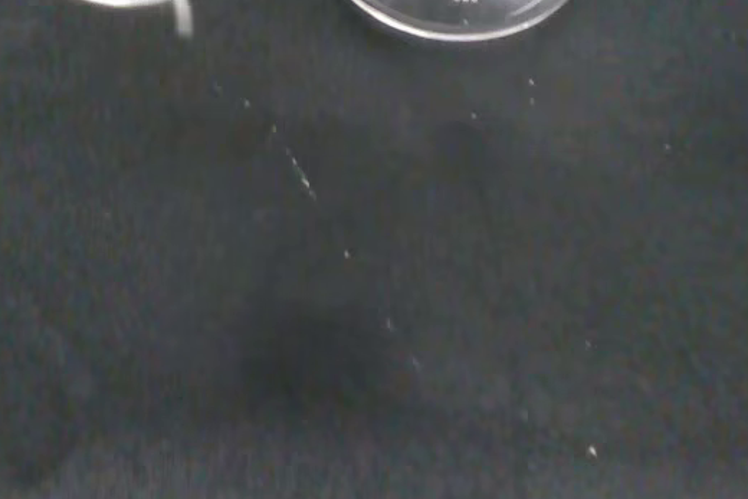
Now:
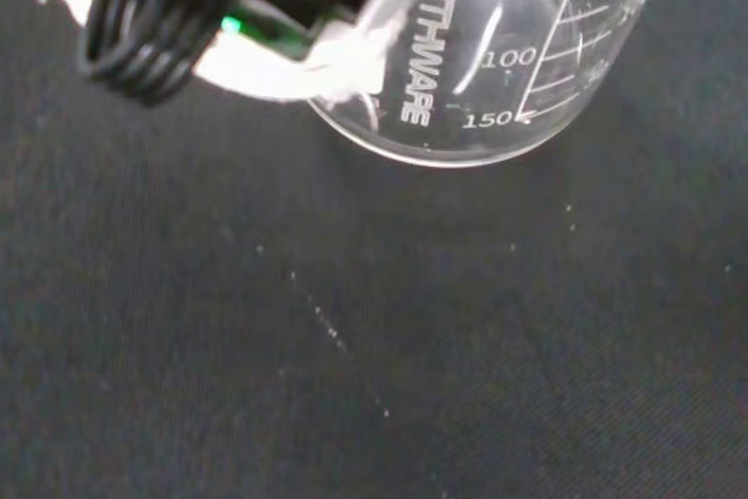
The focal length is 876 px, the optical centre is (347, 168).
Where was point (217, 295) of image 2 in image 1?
[207, 143]
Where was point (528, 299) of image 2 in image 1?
[483, 164]
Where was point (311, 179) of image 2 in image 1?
[298, 40]
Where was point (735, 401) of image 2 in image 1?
[651, 264]
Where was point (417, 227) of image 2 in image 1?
[391, 92]
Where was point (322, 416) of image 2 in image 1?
[291, 253]
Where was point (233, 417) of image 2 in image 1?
[215, 249]
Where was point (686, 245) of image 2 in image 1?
[635, 122]
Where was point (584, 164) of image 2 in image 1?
[554, 41]
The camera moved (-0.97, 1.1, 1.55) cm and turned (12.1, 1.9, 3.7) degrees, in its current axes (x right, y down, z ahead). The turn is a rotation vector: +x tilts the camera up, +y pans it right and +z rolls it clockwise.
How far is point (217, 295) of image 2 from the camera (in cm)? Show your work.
Same point in image 1: (207, 143)
Lens distortion: small
With the camera's turn undone = (207, 143) rotated by (-12.1, -1.9, -3.7) degrees = (179, 340)
Parallax in y = 340 − 295 = 45 px
Pixels from centre = 340 − 168 = 172 px
Depth = (focal length × move down − pixels from centre × move ahead) / parallax = (876 × 1.1 − 172 × 1.55) / 45 = (963.6 − 266.6) / 45 = 697 / 45 = 15.5 cm
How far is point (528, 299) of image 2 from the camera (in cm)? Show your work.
Same point in image 1: (483, 164)
Lens distortion: small
With the camera's turn undone = (483, 164) rotated by (-12.1, -1.9, -3.7) degrees = (461, 343)
Parallax in x = 461 − 528 = -67 px
Pixels from centre = 461 − 347 = 114 px
Depth = (focal length × move right − pixels from centre × move ahead) / parallax = (876 × (-0.97) − 114 × 1.55) / (-67) = (-849.72 − 176.7) / (-67) = -1026.42 / (-67) = 15.3 cm
